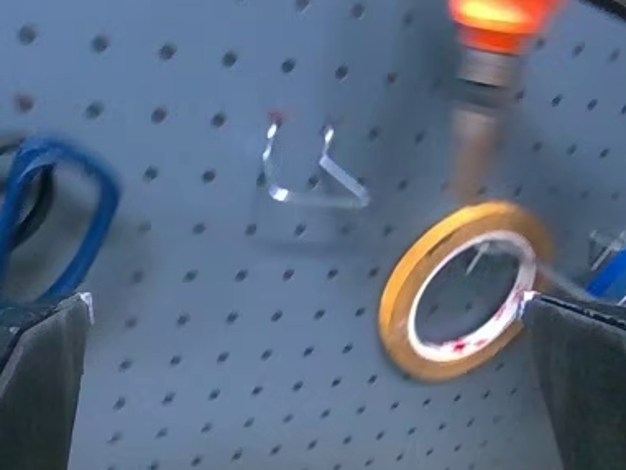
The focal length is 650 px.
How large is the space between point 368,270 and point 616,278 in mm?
156

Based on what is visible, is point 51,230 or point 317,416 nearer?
point 51,230

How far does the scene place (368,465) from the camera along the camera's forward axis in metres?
0.411

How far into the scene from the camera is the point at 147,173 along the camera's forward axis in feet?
0.833

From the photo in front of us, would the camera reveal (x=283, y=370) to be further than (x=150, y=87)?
Yes

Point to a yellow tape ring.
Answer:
[462, 290]

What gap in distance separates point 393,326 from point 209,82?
16.2 centimetres

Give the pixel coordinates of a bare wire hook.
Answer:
(344, 181)

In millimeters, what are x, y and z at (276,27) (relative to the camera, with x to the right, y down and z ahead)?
(-14, -78, 246)

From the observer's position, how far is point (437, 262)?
327mm

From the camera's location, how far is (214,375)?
320mm

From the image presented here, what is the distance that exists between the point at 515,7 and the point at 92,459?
276mm

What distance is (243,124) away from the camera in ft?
0.848

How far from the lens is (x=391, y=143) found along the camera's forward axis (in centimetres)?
29.1

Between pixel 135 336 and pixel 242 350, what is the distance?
0.056 m

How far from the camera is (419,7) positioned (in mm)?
265

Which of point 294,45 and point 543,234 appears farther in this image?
point 543,234

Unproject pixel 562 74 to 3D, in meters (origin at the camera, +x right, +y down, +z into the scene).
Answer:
(0.115, -0.074, 0.313)

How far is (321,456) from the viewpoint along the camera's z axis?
38.7 cm
